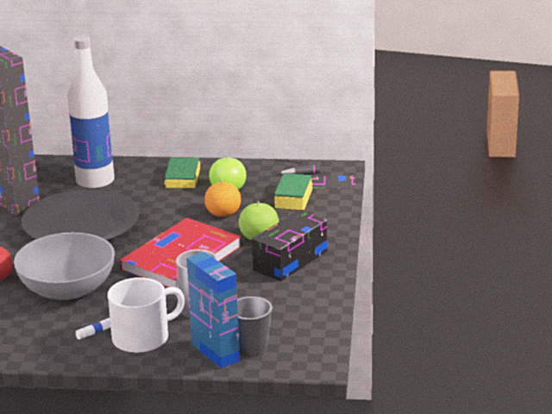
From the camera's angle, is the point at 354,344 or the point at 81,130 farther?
the point at 354,344

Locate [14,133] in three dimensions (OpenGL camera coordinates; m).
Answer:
(-0.488, 0.137, -2.644)

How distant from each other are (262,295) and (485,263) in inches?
65.76

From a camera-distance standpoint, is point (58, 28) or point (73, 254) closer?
point (73, 254)

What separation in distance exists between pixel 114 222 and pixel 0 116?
0.950 feet

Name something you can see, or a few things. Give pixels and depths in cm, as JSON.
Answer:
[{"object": "book", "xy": [174, 243], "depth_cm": 256.7}, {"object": "mug", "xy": [141, 314], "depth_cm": 226.4}]

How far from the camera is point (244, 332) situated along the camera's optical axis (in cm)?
224.9

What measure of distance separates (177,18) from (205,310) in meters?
0.971

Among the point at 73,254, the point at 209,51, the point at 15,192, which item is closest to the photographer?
the point at 73,254

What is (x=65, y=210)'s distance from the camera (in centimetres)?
271.9

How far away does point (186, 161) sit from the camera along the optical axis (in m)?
2.852

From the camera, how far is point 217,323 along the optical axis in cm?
221.4

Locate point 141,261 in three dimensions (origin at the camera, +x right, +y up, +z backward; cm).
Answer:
(-23.7, -9.7, -251.2)

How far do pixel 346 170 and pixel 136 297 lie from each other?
66.5cm

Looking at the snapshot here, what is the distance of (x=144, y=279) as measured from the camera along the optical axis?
7.657 feet

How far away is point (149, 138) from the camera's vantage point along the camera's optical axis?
315.9 cm

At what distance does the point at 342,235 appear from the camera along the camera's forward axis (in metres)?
2.618

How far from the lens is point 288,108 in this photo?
309.3cm
